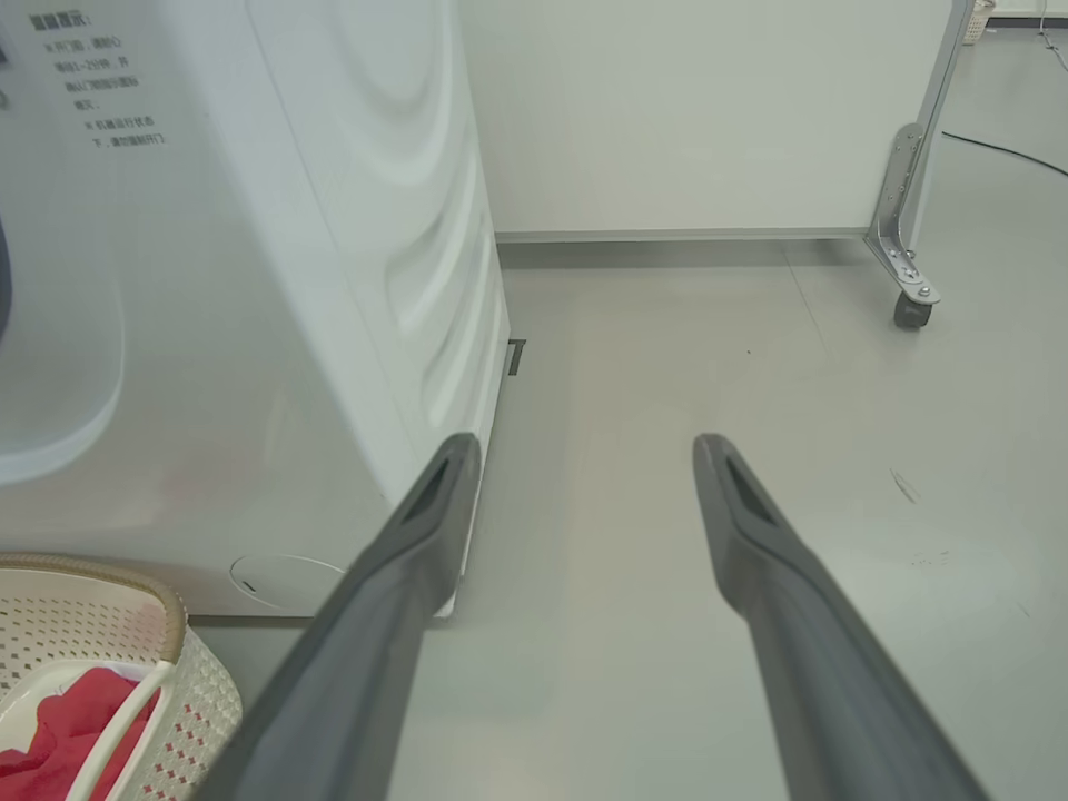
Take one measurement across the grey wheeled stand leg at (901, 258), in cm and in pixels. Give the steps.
Physical span ~ 27.5 cm
Edges: (892, 148), (907, 327)
Span in the image = sqrt((907 - 892)**2 + (327 - 148)**2) = 180 px
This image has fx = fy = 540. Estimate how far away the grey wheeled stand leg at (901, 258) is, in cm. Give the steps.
Distance from the camera = focal length * physical span / span in the image = 540 * 27.5 / 180 = 82.5 cm
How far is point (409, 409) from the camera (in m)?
0.41
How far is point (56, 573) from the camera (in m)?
0.43
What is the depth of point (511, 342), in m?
0.87
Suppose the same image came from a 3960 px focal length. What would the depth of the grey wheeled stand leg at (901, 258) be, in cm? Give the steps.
Distance from the camera = focal length * physical span / span in the image = 3960 * 27.5 / 180 = 605.0 cm
